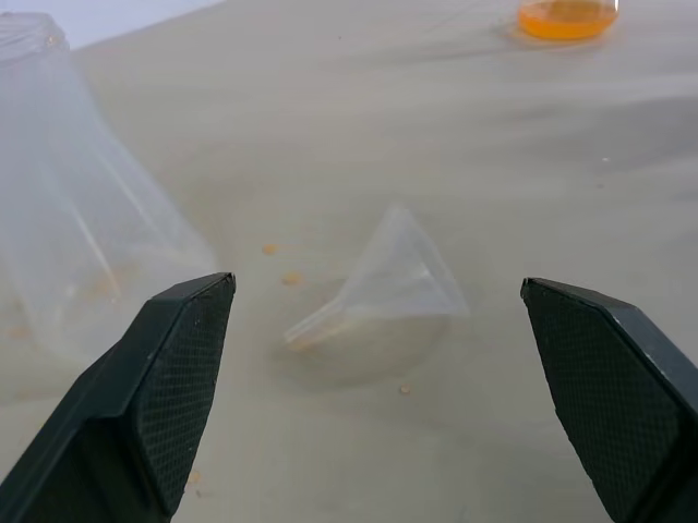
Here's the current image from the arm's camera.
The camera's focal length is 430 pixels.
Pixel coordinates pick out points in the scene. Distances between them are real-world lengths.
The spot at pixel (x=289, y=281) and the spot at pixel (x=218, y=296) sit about 12 cm from each other.
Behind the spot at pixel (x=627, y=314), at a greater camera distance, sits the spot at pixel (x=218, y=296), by 2 cm.
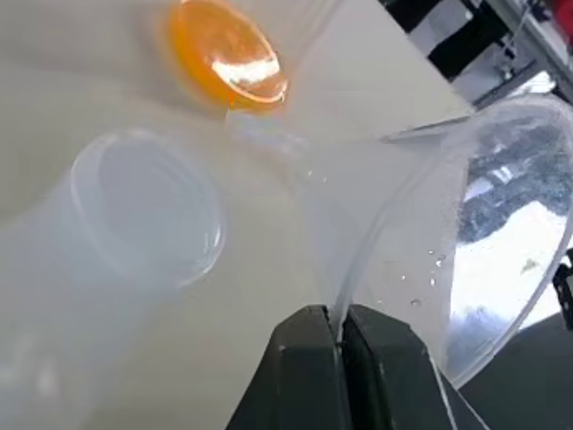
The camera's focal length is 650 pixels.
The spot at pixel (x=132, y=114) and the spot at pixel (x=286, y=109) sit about 14 cm from each other.
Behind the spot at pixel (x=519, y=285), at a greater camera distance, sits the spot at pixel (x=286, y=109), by 30 cm.
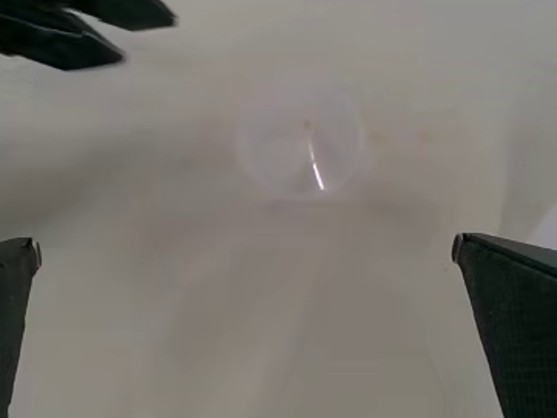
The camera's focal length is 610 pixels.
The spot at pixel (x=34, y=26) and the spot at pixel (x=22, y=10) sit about 1 cm from each other.
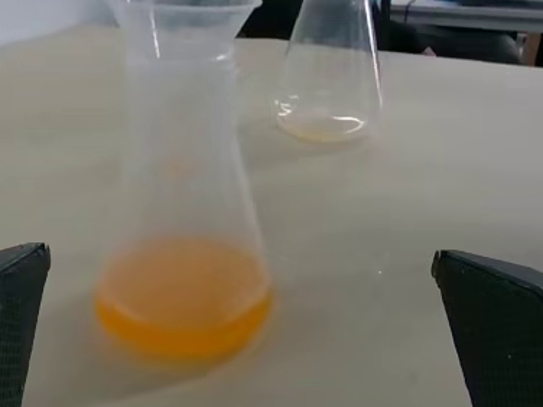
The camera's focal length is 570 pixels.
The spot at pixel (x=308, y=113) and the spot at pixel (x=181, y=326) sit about 28 cm from each other.
